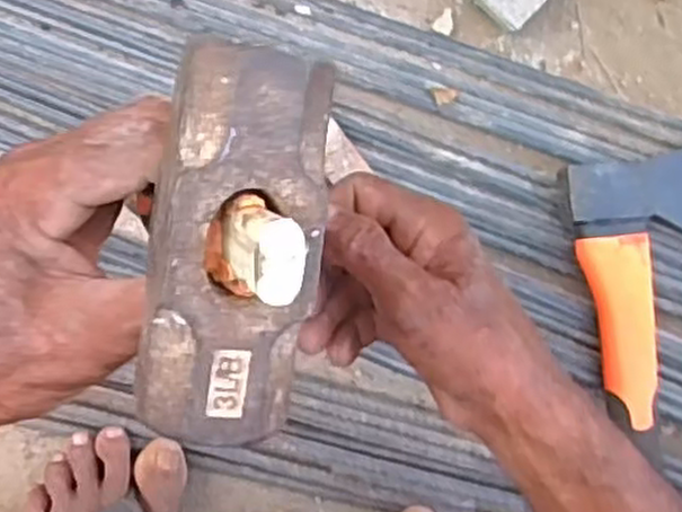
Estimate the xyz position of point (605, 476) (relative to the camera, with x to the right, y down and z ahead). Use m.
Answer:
(0.106, 0.087, 0.357)

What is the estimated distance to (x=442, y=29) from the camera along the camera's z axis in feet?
1.938

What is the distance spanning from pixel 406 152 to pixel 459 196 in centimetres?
4.8

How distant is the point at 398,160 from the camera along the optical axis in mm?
589

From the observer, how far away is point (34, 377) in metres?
0.271

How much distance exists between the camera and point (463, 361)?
0.356 m

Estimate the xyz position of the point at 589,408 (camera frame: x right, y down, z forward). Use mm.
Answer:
(101, 61, 359)

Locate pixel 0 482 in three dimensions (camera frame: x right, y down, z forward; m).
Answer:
(-0.239, 0.155, 0.606)

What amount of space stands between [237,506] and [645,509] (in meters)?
0.332

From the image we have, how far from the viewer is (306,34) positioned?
58.5cm

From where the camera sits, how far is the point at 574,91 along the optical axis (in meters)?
0.600

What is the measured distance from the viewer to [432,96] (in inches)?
22.97

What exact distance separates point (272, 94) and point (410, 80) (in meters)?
0.382

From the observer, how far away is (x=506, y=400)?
0.357 meters

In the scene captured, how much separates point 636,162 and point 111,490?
1.360 feet

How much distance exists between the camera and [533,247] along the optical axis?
1.972ft
